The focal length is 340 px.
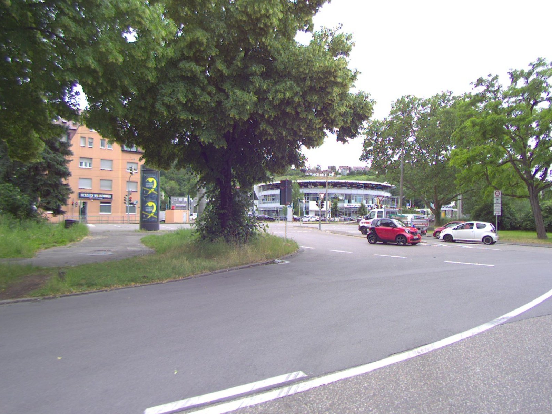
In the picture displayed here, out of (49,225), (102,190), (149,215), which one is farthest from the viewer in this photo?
(102,190)

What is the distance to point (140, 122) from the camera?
12.2 m

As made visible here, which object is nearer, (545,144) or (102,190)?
(545,144)

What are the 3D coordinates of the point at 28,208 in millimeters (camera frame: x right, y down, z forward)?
(-15646, 111, 21181)

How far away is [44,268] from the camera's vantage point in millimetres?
9489

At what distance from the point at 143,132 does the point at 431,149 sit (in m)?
41.0

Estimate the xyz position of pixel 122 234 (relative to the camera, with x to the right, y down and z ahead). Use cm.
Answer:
(-940, 159, 2055)

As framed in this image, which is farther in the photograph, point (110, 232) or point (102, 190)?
point (102, 190)

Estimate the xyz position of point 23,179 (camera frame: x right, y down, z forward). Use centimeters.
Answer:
(-1574, -166, 2086)

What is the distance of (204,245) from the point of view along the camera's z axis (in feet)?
39.7

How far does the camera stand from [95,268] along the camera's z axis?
30.6 feet

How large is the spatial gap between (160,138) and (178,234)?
22.9 ft

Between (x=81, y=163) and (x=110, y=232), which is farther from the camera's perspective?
(x=81, y=163)

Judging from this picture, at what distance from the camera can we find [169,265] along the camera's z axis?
9.45 meters

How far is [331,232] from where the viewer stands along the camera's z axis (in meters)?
28.0

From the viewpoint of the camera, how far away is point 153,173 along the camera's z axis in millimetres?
25343

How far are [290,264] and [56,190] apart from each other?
1890 centimetres

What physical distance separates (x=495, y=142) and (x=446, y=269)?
73.8 feet

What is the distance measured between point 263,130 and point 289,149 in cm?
502

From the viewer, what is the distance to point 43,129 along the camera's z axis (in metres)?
11.1

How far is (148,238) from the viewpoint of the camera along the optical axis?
1835 cm

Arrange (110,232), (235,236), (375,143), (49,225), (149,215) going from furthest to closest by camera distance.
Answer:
(375,143) > (149,215) > (110,232) > (49,225) > (235,236)

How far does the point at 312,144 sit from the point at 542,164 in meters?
26.3
